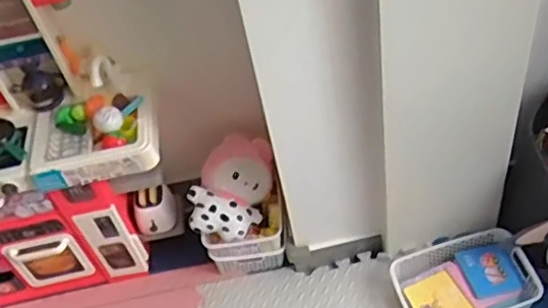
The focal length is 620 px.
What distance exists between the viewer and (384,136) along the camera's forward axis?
1204 millimetres

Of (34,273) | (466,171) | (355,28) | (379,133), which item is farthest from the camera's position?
(34,273)

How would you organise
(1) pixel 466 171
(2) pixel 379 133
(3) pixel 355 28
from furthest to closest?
(1) pixel 466 171
(2) pixel 379 133
(3) pixel 355 28

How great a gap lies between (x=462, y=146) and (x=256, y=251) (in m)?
0.52

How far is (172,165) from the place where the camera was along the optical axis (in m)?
1.51

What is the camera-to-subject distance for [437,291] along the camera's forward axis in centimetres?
132.2

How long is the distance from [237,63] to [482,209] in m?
0.64

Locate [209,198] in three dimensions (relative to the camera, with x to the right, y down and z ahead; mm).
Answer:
(-141, 99, 1384)

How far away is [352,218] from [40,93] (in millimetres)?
704

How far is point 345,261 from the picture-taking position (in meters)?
1.47

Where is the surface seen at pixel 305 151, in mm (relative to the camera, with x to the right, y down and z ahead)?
(63, -4, 1217)

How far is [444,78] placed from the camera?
3.734 feet

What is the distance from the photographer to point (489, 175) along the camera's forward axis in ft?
4.40

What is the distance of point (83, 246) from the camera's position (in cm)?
142.9

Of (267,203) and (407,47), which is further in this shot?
(267,203)

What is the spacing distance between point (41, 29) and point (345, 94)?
58.4 cm

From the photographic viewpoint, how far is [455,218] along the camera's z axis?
138.7cm

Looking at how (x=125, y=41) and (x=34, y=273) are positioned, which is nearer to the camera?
(x=125, y=41)

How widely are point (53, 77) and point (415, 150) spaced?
29.62 inches

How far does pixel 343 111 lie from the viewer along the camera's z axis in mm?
1143

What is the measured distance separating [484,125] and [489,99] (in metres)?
0.07

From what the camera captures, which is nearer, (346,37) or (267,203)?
(346,37)

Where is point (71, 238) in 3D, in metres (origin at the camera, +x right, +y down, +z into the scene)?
(-0.449, 0.188, 1.408)
